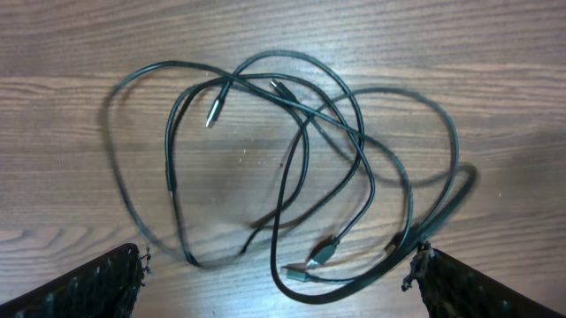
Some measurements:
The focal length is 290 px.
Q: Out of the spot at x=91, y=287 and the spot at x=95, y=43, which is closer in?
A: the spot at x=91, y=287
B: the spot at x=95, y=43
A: A
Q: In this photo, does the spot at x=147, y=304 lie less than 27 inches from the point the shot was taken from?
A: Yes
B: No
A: A
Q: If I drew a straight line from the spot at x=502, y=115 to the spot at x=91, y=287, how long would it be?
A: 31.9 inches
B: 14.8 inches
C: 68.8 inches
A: B
